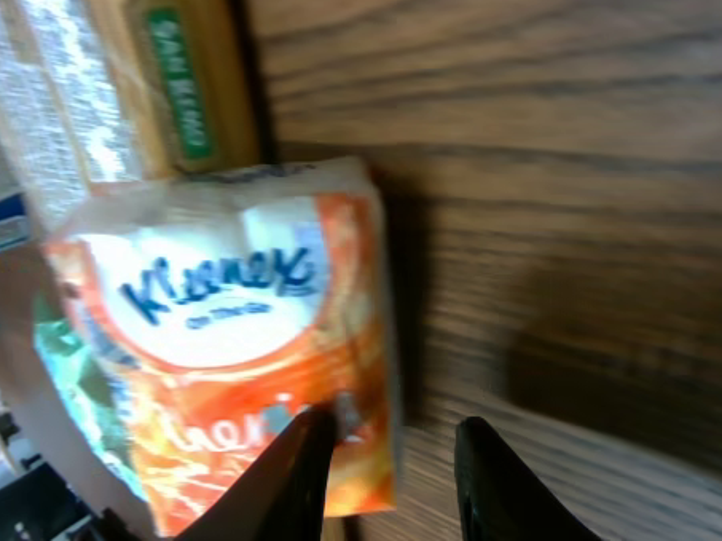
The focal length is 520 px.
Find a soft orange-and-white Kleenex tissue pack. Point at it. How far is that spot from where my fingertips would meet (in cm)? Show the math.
Where the fingertips would meet: at (391, 441), depth: about 9.5 cm
Soft orange-and-white Kleenex tissue pack: at (222, 268), depth: about 8.2 cm
Forward = object depth - fingertip depth = 8.2 - 9.5 = -1.3 cm
Right of the fingertips: about -2.7 cm
Down from the fingertips: about -3.2 cm
Straight-line distance = sqrt(forward^2 + right^2 + down^2) = sqrt((-1.3)^2 + (-2.7)^2 + (-3.2)^2) = 4.4 cm
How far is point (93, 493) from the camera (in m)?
0.523
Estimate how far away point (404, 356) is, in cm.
11.7
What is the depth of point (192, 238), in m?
0.080
